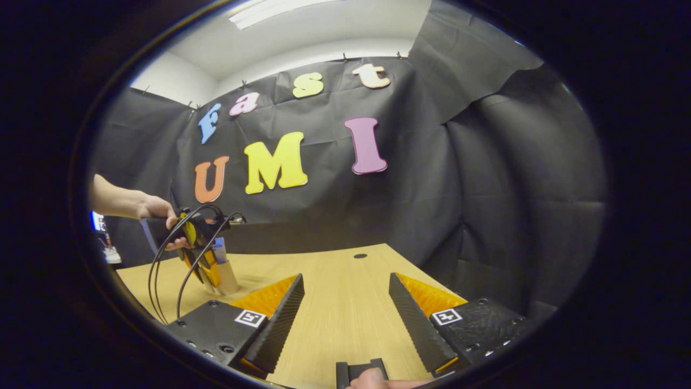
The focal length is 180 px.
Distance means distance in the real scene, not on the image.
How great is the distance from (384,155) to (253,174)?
27.95 inches

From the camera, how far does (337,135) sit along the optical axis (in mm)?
822

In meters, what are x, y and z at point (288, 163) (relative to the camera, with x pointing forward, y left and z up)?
(0.846, 0.313, 0.212)

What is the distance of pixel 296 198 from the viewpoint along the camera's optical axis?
826mm

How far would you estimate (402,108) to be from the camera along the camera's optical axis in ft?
2.543

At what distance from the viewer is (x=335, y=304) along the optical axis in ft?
1.125

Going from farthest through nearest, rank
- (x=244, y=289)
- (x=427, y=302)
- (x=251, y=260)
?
(x=251, y=260)
(x=244, y=289)
(x=427, y=302)

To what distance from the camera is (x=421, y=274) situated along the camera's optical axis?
17.07 inches

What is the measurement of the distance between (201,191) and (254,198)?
511mm

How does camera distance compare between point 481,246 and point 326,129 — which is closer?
point 481,246

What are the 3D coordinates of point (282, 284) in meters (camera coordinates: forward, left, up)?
(0.123, 0.056, -0.083)

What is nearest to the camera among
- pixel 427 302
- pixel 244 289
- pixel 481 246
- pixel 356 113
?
pixel 427 302

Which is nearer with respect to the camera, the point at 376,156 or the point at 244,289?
the point at 244,289

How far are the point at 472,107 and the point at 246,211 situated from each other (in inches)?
49.00

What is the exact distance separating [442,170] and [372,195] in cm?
36.9

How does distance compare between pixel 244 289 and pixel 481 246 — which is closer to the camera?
pixel 244 289

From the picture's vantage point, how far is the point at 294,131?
87.0 centimetres

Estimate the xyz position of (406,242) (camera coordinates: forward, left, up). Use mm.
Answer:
(767, -281, -232)

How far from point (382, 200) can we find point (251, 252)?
77.1 cm

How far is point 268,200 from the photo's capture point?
83.6 cm

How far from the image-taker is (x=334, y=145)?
81.8cm

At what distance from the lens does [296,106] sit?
2.962 feet

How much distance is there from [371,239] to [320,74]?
1.271 m
